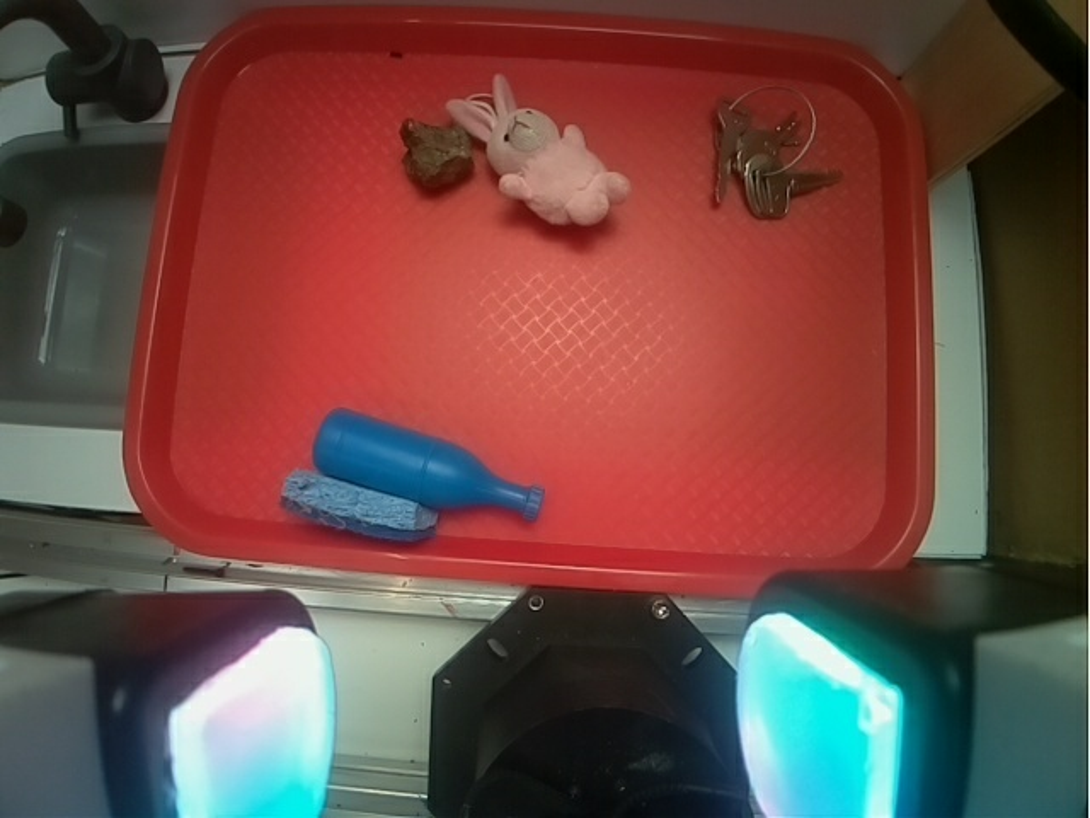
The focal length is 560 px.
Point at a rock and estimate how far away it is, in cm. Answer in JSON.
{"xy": [436, 152], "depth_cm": 27.9}
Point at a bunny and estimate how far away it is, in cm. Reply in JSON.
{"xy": [549, 162], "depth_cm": 27.1}
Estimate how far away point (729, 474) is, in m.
0.288
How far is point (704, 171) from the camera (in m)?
0.302
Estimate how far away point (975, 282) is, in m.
0.304
